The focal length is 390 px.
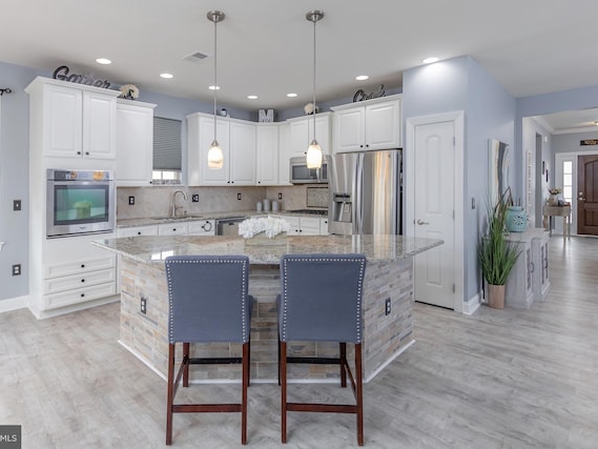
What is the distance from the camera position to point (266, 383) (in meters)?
2.57

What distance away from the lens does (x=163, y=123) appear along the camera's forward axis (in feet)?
17.4

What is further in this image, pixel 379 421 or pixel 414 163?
pixel 414 163

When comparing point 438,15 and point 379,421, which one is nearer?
point 379,421

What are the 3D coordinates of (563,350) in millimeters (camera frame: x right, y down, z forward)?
(2075, 989, 3151)

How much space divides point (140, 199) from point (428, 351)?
3977 mm

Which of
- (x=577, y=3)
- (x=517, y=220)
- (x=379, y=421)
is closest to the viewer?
(x=379, y=421)

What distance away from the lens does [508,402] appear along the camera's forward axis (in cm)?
239

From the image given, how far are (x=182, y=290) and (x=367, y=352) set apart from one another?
1350 mm

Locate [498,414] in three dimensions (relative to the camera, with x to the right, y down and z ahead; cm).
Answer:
(113, 107, 226)

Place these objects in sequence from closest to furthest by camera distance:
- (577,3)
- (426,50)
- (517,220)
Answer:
1. (577,3)
2. (426,50)
3. (517,220)

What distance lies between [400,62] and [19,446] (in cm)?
428

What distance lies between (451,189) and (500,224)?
66cm

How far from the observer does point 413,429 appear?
83.1 inches

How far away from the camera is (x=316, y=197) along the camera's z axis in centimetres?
624

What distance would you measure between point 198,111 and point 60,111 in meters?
2.12

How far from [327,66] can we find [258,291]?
2784 mm

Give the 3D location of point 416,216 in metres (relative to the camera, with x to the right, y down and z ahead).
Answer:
(1.29, -0.09, 4.34)

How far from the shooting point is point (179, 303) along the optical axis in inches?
77.4

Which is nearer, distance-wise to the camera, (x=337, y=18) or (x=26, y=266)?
(x=337, y=18)

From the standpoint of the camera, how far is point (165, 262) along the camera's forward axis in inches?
76.9

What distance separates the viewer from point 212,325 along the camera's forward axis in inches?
78.3

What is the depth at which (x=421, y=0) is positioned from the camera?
2781 mm
